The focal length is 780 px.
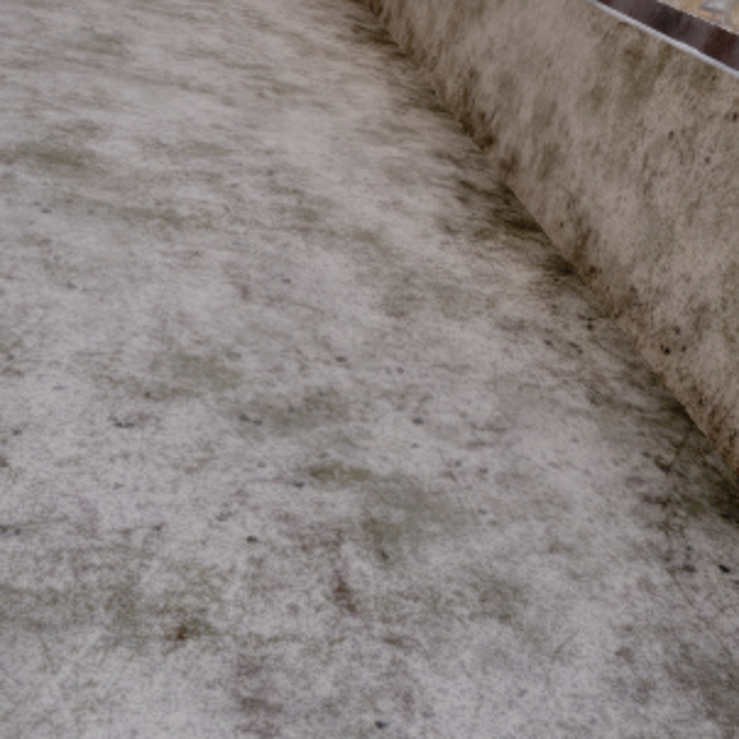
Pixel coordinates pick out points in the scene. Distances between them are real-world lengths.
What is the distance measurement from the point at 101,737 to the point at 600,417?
148 cm

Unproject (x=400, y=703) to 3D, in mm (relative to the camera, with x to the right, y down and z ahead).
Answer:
(42, 535, 1287)

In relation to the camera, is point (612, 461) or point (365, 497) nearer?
point (365, 497)

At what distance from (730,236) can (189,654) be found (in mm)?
1746

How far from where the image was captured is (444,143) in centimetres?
387

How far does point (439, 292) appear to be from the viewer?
252 centimetres

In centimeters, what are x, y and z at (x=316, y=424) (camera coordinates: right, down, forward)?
(-13, 12, 182)

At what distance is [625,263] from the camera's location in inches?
103

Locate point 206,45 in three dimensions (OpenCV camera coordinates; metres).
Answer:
(-0.96, -1.89, 4.43)

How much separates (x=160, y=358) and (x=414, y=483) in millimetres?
682

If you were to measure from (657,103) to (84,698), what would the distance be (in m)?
2.34

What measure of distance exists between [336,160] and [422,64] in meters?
2.03

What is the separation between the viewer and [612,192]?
2.73 meters

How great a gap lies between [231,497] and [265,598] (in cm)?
25

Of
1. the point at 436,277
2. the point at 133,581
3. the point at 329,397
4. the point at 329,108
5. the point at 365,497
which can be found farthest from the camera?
the point at 329,108

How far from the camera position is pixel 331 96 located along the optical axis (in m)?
4.11

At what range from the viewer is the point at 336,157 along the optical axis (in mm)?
3342

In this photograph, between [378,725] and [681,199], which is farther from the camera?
[681,199]

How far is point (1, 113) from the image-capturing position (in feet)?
9.51

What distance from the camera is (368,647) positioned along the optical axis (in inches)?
53.4

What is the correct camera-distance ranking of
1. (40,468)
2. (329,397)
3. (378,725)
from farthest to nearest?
(329,397)
(40,468)
(378,725)

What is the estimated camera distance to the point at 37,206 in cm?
236

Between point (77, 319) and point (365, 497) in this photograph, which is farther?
point (77, 319)
